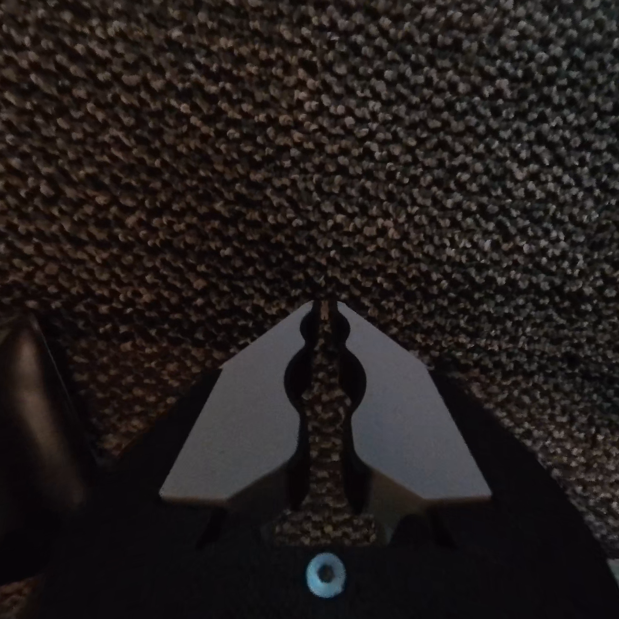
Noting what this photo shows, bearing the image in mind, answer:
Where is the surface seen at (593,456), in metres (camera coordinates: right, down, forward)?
(0.147, 0.077, 0.165)

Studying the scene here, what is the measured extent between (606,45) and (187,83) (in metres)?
0.180

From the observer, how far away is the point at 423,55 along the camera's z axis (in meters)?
0.153

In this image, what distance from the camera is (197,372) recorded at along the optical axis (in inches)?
6.42

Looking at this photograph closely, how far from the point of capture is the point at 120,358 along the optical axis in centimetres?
16.2

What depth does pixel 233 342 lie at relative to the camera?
0.531 ft

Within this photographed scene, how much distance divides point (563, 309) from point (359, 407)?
0.453 ft

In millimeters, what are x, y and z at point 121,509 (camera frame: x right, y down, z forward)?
(-33, 36, 60)

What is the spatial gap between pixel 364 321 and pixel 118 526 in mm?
84

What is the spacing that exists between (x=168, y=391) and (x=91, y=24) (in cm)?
15.4

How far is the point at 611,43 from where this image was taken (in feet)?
0.498

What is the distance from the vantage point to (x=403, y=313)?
0.527 feet

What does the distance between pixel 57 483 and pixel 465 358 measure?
198 mm

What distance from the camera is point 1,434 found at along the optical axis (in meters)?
0.152

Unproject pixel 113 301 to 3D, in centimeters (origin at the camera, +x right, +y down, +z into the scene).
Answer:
(-8.8, -0.2, 16.0)

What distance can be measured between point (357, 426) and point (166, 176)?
5.37 inches

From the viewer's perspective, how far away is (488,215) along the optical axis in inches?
6.20

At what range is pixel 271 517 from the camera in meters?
0.071
